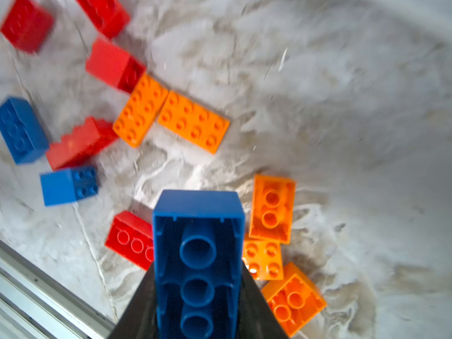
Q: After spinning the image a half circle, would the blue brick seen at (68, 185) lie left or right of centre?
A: right
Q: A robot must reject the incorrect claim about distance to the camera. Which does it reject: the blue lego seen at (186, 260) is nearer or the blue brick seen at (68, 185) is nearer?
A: the blue brick is nearer
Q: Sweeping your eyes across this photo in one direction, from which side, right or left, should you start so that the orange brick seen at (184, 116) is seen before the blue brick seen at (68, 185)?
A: right
